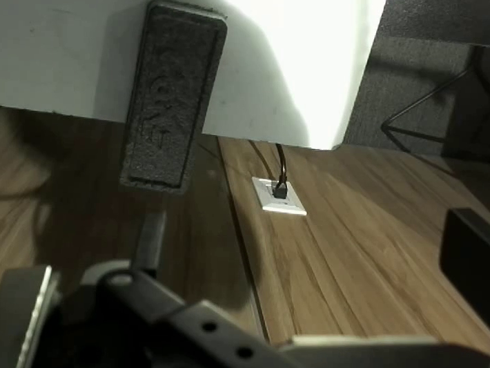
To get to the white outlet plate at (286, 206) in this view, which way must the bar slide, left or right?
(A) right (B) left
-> A
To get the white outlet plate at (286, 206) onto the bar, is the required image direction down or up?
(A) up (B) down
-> A
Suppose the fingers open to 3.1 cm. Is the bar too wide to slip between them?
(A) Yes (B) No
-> A
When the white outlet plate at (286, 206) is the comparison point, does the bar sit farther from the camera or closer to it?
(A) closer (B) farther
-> A
